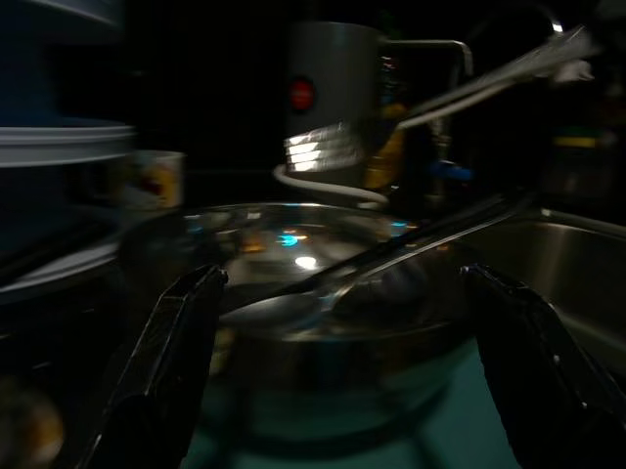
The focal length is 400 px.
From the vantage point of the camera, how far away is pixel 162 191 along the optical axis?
17.95 inches

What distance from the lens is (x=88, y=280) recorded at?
0.320m

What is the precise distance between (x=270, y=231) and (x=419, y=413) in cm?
12.7

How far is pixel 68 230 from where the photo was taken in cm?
21.7

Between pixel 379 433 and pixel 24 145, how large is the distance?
28.5 cm

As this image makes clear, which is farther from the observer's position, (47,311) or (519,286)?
(47,311)

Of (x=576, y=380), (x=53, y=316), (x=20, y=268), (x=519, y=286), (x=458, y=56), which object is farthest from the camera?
(x=458, y=56)

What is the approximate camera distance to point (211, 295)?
0.096 m

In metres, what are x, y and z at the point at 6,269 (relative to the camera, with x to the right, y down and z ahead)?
(-0.153, 0.021, 0.195)

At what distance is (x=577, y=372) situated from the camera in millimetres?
68

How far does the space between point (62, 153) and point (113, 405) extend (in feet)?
0.943

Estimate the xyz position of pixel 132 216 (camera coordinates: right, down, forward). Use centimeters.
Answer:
(-20.8, -1.2, 44.7)

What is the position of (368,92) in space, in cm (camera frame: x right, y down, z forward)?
(6.6, -17.6, 52.4)

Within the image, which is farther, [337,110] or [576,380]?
[337,110]

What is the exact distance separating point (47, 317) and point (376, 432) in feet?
0.746

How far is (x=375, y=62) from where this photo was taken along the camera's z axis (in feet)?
1.695

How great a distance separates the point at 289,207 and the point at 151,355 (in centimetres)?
18.8

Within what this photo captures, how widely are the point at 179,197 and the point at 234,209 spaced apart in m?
0.266

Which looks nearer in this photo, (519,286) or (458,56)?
(519,286)

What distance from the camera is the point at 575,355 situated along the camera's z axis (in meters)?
0.071

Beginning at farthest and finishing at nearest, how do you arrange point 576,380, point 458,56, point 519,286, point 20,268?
point 458,56
point 20,268
point 519,286
point 576,380

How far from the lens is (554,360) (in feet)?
0.232

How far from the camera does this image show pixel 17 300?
10.85 inches
